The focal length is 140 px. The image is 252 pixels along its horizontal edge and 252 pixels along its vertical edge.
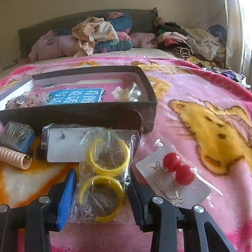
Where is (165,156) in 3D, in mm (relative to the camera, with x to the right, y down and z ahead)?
(35, 26, 122)

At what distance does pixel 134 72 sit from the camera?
1.117 feet

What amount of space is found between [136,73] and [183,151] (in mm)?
252

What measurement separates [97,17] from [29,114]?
1532mm

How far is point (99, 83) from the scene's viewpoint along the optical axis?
1.059 ft

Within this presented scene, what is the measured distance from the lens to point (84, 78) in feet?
1.135

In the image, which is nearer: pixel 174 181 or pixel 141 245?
pixel 141 245

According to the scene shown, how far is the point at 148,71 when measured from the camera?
0.434m

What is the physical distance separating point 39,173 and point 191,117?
212 millimetres

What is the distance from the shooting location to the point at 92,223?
84mm

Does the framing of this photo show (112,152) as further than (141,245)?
Yes

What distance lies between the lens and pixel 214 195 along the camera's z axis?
10.2 cm

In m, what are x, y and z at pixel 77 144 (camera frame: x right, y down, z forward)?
(-0.050, 0.020, 0.142)

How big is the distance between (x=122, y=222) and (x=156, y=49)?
1.534m

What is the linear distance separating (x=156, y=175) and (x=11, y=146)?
0.165 m

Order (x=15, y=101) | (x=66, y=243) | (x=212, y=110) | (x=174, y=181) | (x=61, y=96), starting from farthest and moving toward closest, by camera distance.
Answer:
(x=61, y=96), (x=212, y=110), (x=15, y=101), (x=174, y=181), (x=66, y=243)

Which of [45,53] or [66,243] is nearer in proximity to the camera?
[66,243]

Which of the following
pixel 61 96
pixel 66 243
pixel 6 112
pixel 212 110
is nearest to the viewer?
pixel 66 243

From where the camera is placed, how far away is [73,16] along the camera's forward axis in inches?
61.06

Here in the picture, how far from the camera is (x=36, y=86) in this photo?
0.343 meters

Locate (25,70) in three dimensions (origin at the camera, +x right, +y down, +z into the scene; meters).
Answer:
(-0.561, -0.341, 0.630)

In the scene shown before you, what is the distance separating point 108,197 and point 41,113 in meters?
0.128

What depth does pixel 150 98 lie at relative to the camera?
18.8 centimetres
